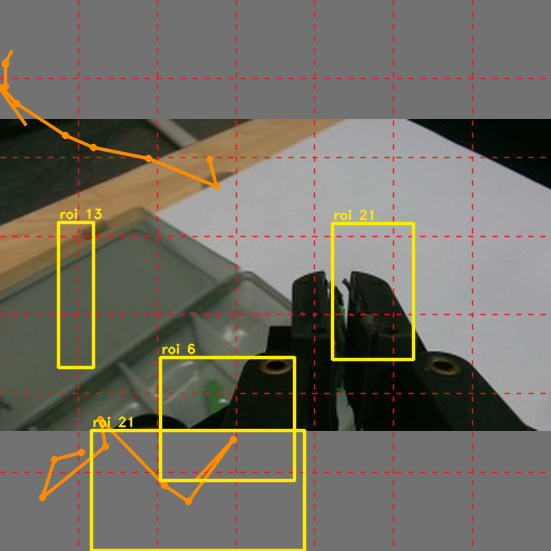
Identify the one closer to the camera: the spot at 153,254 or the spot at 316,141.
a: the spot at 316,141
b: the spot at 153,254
b
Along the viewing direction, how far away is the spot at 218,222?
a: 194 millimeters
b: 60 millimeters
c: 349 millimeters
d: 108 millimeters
c
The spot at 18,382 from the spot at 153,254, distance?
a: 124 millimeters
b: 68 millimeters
a
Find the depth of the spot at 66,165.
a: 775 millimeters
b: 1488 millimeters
b
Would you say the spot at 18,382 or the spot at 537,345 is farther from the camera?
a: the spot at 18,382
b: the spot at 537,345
b
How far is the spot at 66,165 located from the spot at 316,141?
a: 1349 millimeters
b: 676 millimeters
a
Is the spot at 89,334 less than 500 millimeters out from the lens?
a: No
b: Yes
b
